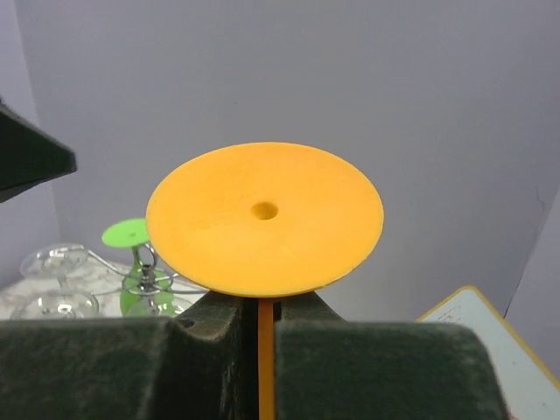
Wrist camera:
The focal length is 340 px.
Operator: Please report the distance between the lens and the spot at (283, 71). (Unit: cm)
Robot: About 66.8 cm.
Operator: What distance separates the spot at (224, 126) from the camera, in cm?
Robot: About 74.7 cm.
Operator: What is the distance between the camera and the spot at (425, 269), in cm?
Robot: About 74.2 cm.
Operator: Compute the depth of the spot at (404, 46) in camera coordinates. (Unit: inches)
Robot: About 23.4 in.
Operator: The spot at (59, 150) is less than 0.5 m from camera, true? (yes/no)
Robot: Yes.
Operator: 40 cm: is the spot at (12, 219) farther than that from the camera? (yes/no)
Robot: Yes.
